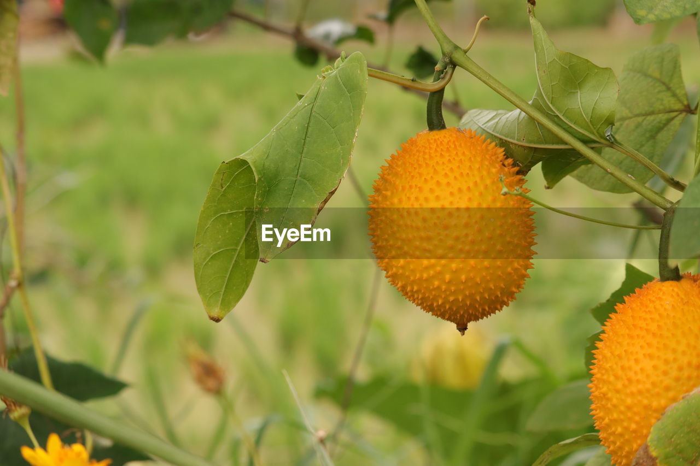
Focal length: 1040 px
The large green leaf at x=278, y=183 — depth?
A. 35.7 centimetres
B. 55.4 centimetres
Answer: B
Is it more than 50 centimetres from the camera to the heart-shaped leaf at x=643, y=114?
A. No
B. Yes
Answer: B
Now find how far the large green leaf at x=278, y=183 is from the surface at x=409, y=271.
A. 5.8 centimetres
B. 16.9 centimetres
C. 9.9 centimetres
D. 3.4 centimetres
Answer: C
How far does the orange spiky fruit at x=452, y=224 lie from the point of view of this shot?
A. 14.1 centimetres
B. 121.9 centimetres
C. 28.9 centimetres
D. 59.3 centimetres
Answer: D
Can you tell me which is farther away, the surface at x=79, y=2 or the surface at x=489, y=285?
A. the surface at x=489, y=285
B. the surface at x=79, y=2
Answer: B
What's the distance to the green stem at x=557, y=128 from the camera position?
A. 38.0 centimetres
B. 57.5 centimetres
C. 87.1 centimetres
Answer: B
